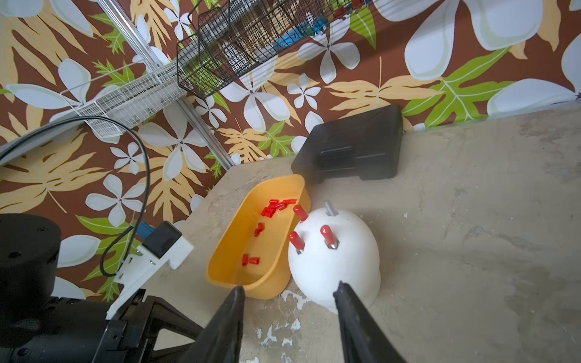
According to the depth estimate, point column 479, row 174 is 32.3 centimetres from the camera.
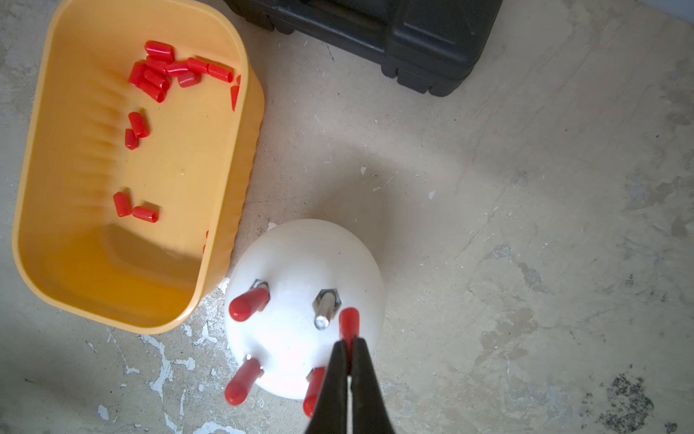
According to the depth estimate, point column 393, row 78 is 24.0 centimetres from the camera.
